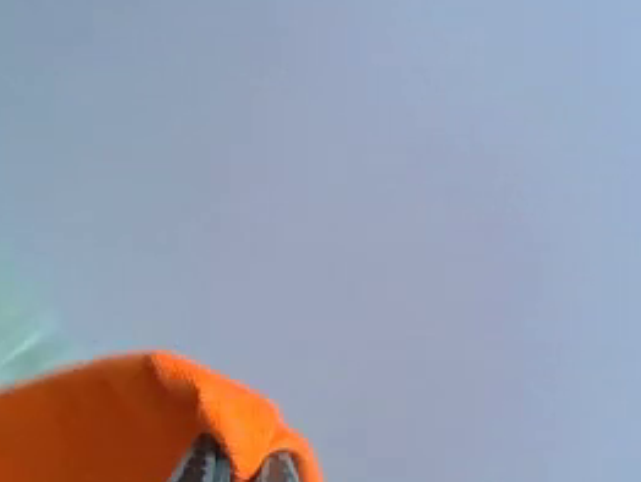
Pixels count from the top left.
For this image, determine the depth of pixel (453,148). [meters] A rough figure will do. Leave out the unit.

0.65

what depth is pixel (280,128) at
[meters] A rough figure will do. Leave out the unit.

0.67

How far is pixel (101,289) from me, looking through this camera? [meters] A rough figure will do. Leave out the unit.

0.76

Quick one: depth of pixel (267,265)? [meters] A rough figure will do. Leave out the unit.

0.72

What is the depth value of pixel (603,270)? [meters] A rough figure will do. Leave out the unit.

0.67

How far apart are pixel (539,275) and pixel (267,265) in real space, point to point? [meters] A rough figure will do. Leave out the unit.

0.20

